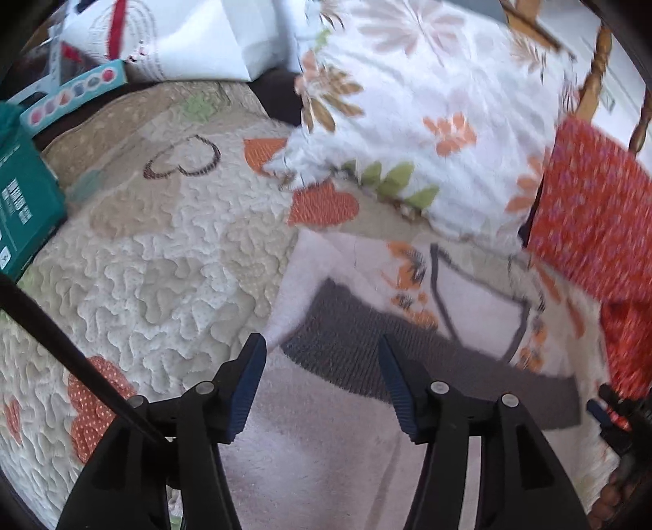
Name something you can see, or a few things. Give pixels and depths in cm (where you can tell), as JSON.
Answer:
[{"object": "white bag", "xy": [171, 36]}, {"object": "red floral pillow", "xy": [590, 228]}, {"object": "heart-patterned quilt", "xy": [155, 277], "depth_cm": 18.2}, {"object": "teal box", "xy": [20, 212]}, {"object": "white floral pillow", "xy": [428, 114], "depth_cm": 26.2}, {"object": "pale pink garment", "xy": [326, 460], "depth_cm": 14.3}]

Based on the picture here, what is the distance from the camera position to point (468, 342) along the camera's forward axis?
230 mm

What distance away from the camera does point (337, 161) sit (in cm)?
30.8

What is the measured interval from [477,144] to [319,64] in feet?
0.869

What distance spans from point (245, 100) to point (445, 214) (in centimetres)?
43.4

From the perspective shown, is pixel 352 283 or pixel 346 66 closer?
pixel 352 283

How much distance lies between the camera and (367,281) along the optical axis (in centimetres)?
24.7

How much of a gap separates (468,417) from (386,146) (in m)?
0.317

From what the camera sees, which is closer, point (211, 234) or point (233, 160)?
point (211, 234)

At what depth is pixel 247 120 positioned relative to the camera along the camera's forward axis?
381 millimetres

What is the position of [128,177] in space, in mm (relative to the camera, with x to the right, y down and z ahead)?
(-248, -122, 232)

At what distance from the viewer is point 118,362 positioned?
13.4 centimetres

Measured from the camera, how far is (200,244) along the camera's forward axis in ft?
0.706

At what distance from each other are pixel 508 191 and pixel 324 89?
0.300 meters

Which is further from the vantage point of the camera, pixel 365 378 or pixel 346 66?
pixel 346 66

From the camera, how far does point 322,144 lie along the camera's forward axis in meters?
0.299

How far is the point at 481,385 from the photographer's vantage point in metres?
0.196

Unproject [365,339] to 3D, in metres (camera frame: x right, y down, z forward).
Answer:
(0.036, 0.056, 0.205)
